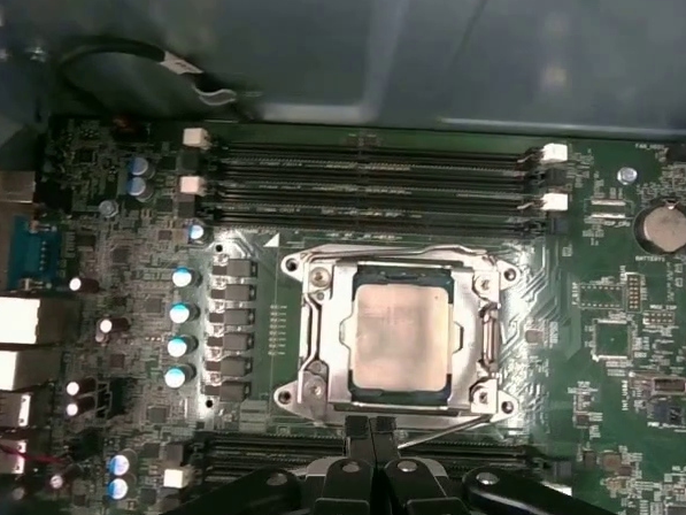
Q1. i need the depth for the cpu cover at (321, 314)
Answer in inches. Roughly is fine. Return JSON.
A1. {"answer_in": 8}

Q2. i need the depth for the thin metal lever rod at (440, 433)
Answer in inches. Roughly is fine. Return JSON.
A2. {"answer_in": 7}

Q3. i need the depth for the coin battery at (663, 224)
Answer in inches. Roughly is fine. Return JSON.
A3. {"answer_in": 8}

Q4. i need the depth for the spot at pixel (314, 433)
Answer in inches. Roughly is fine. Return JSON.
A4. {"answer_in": 7}

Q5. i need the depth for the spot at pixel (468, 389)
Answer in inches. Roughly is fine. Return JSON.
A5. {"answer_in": 7}

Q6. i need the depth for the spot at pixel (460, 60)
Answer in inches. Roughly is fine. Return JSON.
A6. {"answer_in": 6}

